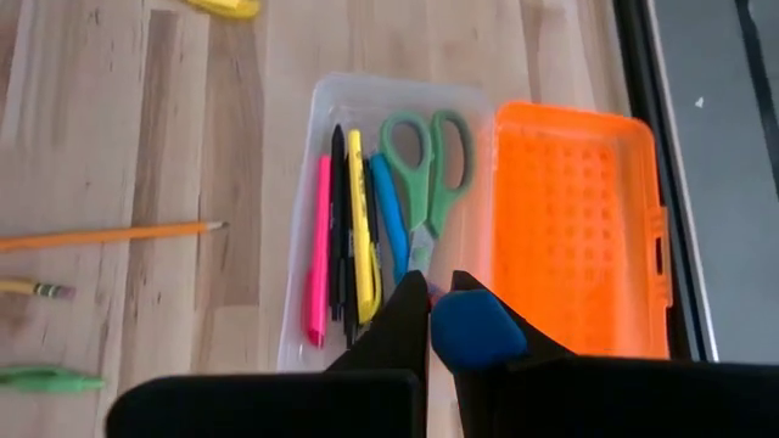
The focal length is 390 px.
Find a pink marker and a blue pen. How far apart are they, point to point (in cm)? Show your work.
Pink marker: at (318, 292), depth ≈ 26.9 cm
Blue pen: at (380, 168), depth ≈ 28.9 cm
Offset across the image ≈ 9.7 cm
Depth offset = 28.9 - 26.9 = 2.0 cm
Distance = √(offset across the image² + depth offset²) = √(9.7² + 2.0²) = 9.9 cm
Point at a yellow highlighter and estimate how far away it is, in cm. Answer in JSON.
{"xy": [369, 302], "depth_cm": 26.6}
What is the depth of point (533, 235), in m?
0.311
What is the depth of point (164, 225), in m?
0.269
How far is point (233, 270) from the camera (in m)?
0.274
